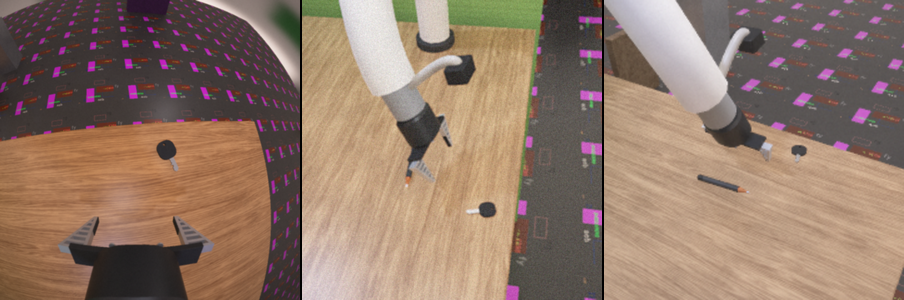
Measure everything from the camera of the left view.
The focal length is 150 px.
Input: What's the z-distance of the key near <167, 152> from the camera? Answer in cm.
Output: 20.8
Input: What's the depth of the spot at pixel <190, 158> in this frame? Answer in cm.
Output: 21.7
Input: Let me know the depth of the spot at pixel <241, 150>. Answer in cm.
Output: 24.3
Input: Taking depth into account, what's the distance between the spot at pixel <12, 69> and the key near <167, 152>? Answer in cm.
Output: 212.9
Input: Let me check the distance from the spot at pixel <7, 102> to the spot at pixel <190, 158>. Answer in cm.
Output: 181.9
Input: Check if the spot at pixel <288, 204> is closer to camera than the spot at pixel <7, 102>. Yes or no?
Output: no
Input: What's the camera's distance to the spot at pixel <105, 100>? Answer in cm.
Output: 121.0
